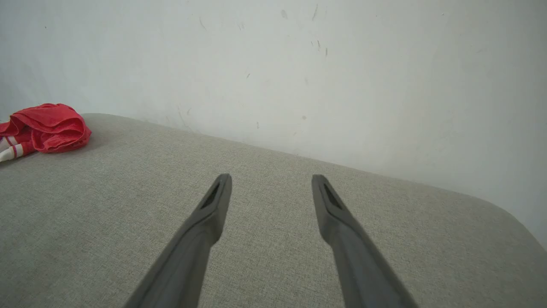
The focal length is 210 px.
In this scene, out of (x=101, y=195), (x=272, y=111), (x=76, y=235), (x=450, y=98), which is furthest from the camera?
(x=272, y=111)

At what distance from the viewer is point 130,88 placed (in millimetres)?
683

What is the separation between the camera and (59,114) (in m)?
0.411

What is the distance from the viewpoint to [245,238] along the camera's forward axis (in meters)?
0.248

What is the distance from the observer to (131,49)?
605 millimetres

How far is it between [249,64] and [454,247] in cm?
50.9

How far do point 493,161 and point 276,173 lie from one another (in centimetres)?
47.1

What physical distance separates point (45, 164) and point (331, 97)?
1.841ft

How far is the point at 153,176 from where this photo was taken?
33.4cm

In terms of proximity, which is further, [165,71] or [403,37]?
[165,71]

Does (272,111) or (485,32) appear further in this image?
(272,111)

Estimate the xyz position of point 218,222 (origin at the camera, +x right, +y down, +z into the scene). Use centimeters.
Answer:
(-2.1, 2.8, 8.4)

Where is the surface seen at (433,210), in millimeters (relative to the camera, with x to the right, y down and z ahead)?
(262, 94, 336)

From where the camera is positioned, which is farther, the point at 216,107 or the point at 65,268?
the point at 216,107

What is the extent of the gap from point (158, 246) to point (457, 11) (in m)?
0.569

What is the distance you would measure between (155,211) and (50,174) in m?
0.213

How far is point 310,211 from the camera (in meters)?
0.298

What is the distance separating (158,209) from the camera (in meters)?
0.277

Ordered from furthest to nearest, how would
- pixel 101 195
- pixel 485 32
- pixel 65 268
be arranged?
pixel 485 32 → pixel 101 195 → pixel 65 268

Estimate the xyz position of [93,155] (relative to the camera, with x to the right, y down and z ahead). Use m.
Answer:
(-0.323, 0.005, 0.375)

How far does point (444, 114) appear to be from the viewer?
1.389 feet

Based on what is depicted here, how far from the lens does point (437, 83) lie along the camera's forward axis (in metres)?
0.401
